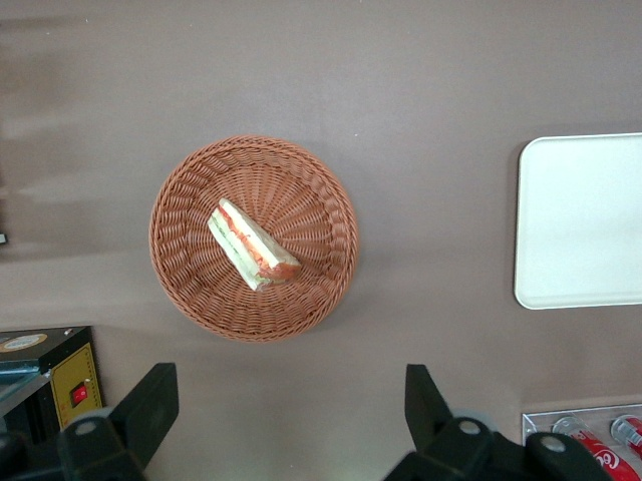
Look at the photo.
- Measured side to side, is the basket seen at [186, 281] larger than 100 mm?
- yes
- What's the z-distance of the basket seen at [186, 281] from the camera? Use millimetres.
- ~579 mm
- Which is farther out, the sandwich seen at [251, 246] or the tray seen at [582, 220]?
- the tray
